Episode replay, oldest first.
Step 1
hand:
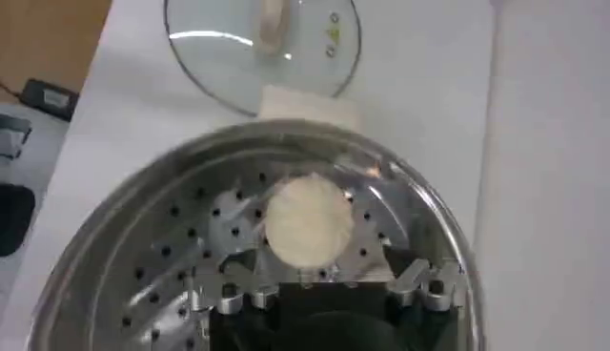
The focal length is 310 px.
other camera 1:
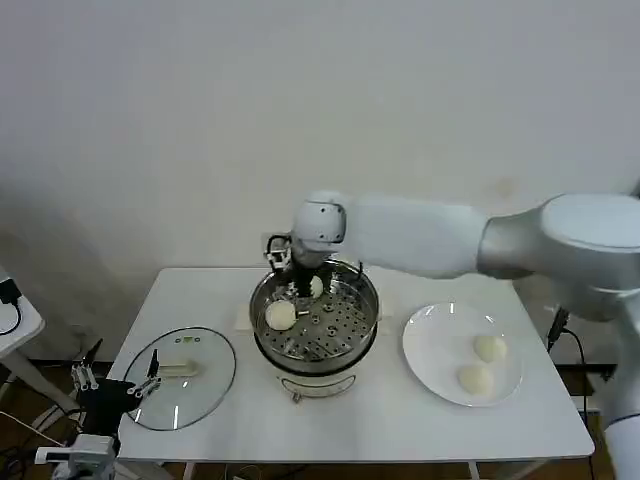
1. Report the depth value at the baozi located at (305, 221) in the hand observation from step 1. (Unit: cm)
About 20 centimetres.
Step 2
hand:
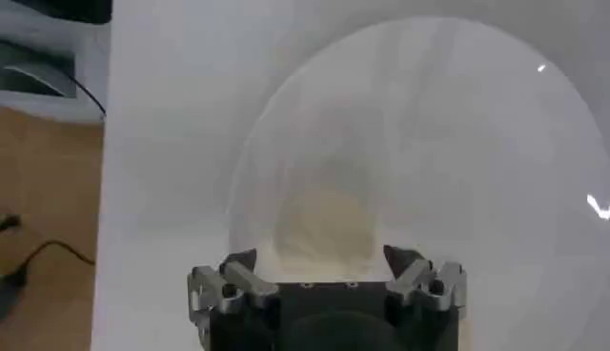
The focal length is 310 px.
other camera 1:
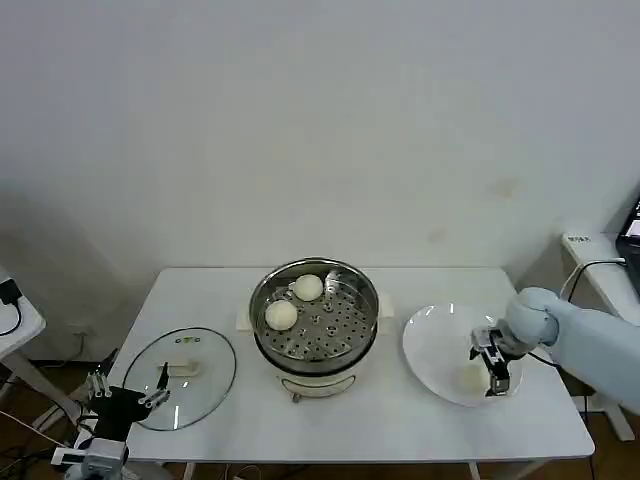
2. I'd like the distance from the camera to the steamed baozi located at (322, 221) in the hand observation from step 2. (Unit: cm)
About 25 centimetres.
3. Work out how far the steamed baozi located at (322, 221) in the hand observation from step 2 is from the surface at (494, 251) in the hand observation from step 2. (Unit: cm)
About 15 centimetres.
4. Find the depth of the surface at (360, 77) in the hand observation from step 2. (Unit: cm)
About 23 centimetres.
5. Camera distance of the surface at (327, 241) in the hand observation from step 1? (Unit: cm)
About 19 centimetres.
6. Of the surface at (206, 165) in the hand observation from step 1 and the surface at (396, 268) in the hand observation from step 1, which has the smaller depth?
The surface at (396, 268) in the hand observation from step 1.
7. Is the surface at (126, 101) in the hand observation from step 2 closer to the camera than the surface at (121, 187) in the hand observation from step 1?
No.
